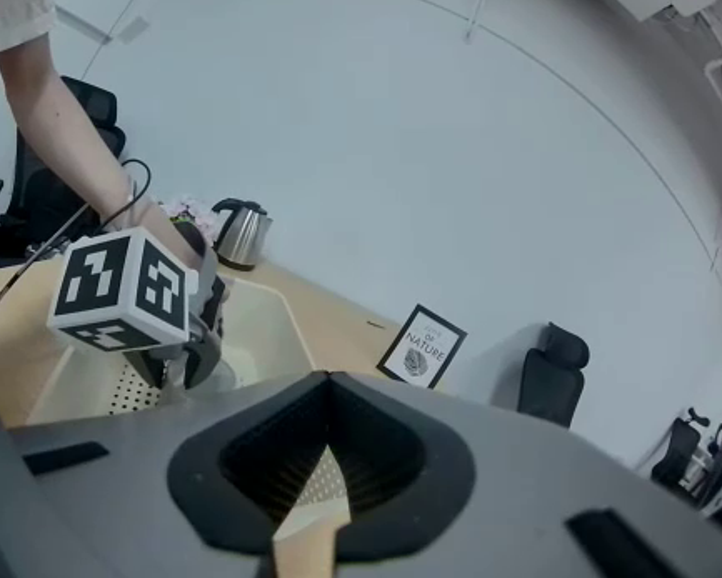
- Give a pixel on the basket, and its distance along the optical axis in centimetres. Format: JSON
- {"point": [262, 333], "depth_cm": 44}
